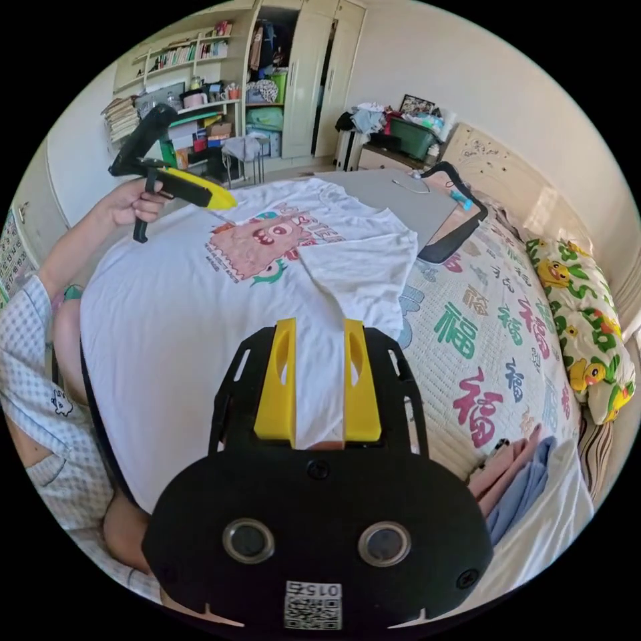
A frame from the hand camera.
<question>Which has more distance from the camera: the point at (462, 301) or the point at (382, 380)?</question>
<answer>the point at (462, 301)</answer>
<question>From where this photo was taken, how far away is the point at (238, 220)?</question>
<answer>12.9 inches</answer>
<question>Is the point at (347, 298) nearer the camera than the point at (260, 222), or is it the reverse?</question>
<answer>the point at (347, 298)</answer>
<question>Check whether the distance from the camera to the point at (420, 256) is below 20 inches.</question>
<answer>yes</answer>
<question>Is the separation between the point at (178, 384) and the camera under 3.9 inches?</question>
<answer>no</answer>
<question>So how far is the point at (178, 384) from the point at (260, 222)?</question>
<answer>12.4 inches</answer>
